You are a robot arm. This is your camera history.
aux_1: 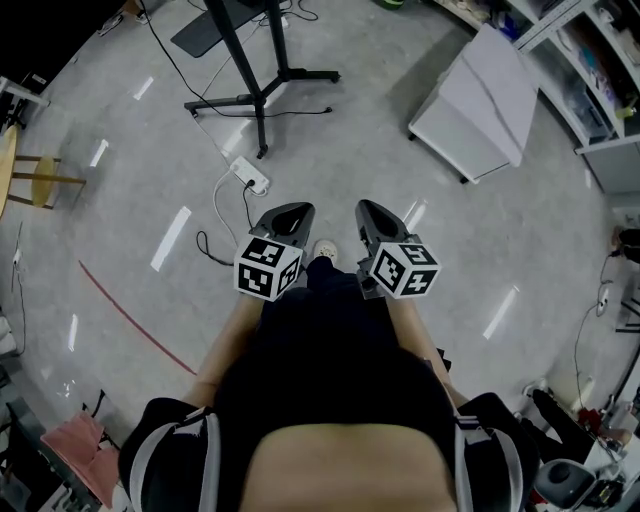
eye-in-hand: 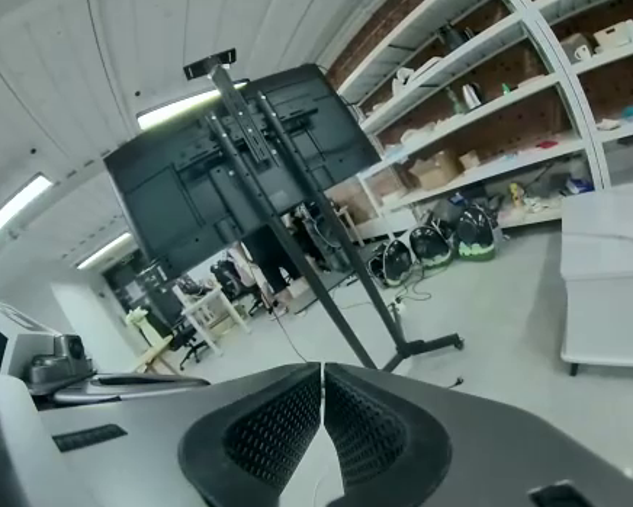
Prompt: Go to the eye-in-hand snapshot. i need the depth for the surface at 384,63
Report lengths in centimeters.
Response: Looks like 161.6 cm.

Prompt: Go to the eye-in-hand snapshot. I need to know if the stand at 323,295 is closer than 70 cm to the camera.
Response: no

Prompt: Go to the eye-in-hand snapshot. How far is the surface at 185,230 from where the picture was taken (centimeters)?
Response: I'd say 82.7 cm.

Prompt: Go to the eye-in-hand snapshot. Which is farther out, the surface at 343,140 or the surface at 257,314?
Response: The surface at 257,314 is more distant.

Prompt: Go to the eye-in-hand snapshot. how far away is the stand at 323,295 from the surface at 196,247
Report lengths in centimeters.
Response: Estimated: 53.9 cm.

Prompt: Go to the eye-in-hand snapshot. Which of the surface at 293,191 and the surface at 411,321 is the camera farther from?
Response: The surface at 411,321 is deeper.

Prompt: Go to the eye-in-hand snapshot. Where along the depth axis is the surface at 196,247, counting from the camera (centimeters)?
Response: Its depth is about 81.7 cm.

